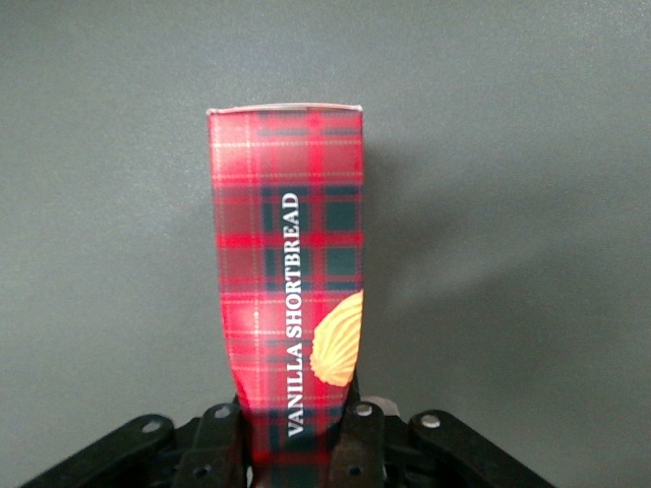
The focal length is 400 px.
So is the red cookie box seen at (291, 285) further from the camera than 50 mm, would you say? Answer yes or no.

yes

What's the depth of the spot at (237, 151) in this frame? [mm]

102 mm

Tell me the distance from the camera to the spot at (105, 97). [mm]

201 mm

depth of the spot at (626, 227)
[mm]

197 mm

